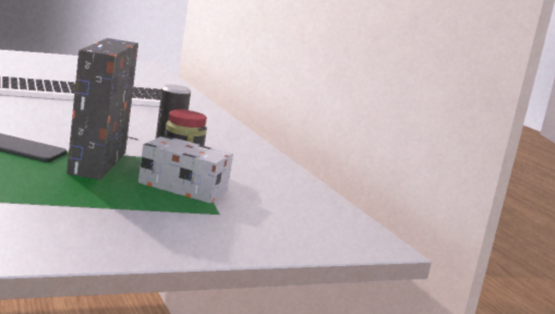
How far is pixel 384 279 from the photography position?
105.0 centimetres

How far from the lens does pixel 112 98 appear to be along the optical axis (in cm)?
113.7

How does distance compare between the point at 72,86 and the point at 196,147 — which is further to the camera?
the point at 72,86

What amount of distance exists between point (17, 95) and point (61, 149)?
402mm

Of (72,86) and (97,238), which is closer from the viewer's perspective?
(97,238)

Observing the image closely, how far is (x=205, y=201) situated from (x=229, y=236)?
0.125 m

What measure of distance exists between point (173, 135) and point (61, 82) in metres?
0.597

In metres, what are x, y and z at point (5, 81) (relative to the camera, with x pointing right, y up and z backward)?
(-0.619, 0.172, -1.616)

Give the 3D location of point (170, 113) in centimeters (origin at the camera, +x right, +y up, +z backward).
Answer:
(-18.2, 7.3, -123.3)

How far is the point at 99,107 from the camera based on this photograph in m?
1.123

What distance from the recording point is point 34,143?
125.1 cm

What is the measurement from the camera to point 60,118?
146.1 centimetres

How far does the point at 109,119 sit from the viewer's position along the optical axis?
114.0 cm

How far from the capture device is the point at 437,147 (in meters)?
1.183

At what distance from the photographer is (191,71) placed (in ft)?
7.232

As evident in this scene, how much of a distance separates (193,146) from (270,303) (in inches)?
24.71

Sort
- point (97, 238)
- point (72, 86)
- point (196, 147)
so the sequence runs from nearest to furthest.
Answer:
point (97, 238)
point (196, 147)
point (72, 86)

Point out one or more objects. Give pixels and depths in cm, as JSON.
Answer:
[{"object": "phone", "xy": [21, 147], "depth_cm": 121.7}, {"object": "box", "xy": [185, 168], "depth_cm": 114.1}]
